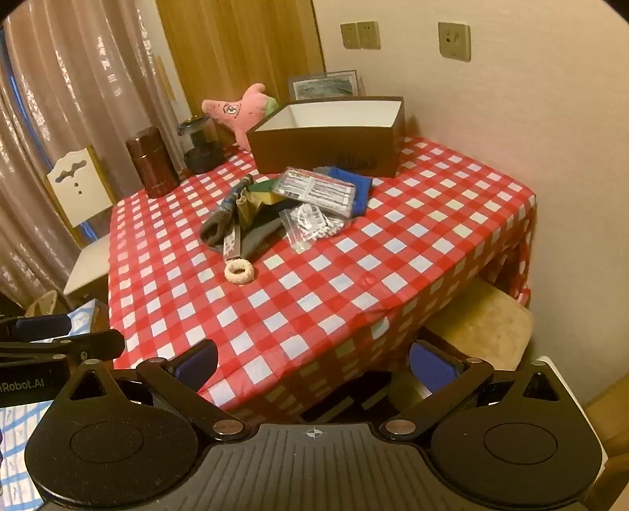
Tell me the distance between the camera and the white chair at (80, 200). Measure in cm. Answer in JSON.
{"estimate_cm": 117.2}

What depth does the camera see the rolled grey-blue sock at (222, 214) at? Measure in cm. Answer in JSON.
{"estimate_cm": 46.9}

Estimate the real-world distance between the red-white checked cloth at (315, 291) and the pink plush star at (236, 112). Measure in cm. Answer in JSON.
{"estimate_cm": 64.8}

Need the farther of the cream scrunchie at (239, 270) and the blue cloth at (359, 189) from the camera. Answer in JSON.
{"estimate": "blue cloth"}

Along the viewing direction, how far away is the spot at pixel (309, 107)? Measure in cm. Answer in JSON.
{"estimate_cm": 75.1}

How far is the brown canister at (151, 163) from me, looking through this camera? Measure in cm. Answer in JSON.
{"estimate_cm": 67.2}

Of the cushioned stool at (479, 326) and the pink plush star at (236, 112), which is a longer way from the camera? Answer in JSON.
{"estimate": "pink plush star"}

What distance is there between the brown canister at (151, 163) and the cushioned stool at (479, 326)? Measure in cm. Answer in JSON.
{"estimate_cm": 89.1}

